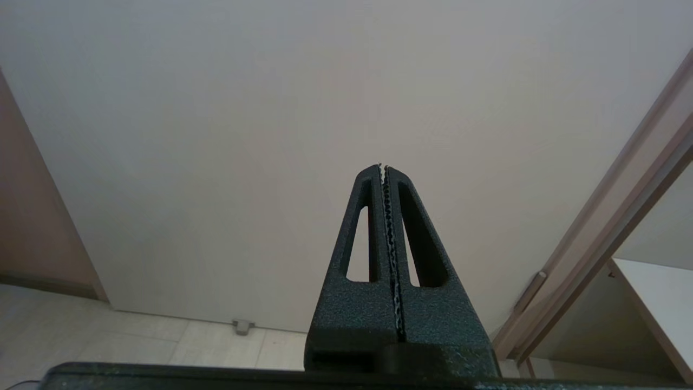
So how far away from us is the surface at (306, 123) in this picture in centimeters? A rough figure will do. Say it as you would aloud.
Answer: fifty-two centimetres
So how far away from us is the surface at (553, 91) in this picture in centimeters? A rough figure will do. Say it as you would aloud.
Answer: forty-six centimetres
So how far away from us is the surface at (268, 215) in this picture in centimeters? A rough figure will do. Say it as you would aloud.
Answer: sixty-four centimetres
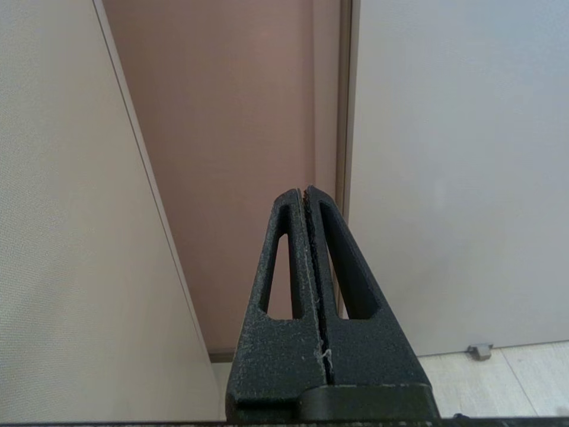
So how far away from us is the surface at (520, 405) in this picture in centimeters? A rough figure will do. Say it as you would aloud.
Answer: eighty centimetres
So how far away from us is the surface at (565, 277) in this picture in centimeters? A rough figure will do. Say it as you would aloud.
Answer: seventy-five centimetres
So how far away from us is the surface at (208, 58) in this picture in centimeters? A rough figure will do. Say it as you would aloud.
Answer: fifty-four centimetres
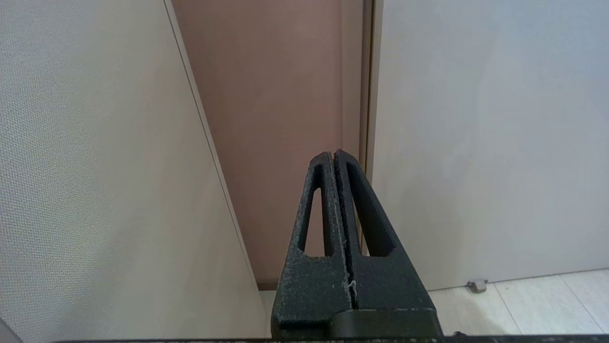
So how far away from us is the surface at (414, 143) in this picture in centimeters? A rough figure will do. Say it as you would aloud.
Answer: fifty-eight centimetres
So how far away from us is the surface at (236, 192) in this picture in centimeters? A rough figure will do. Say it as you would aloud.
Answer: seventy-three centimetres
So how far away from us is the surface at (258, 148) in this picture in centimeters? A rough figure will do. Say it as you would aloud.
Answer: sixty-five centimetres
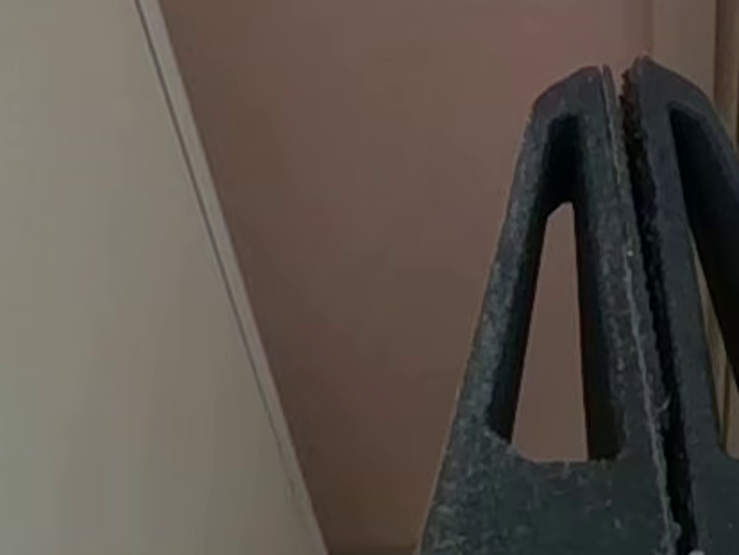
So how far away from us is the surface at (70, 469) in this picture in centimeters? A rough figure will do. Say it as you would aloud.
Answer: forty-one centimetres
So how far away from us is the surface at (4, 459) in this picture in centimeters? A rough figure will do. Say it as you would aloud.
Answer: thirty-seven centimetres
So how far away from us is the surface at (194, 251) in this picture in centimeters? A rough figure will do. Say it as you would aloud.
Answer: fifty-five centimetres
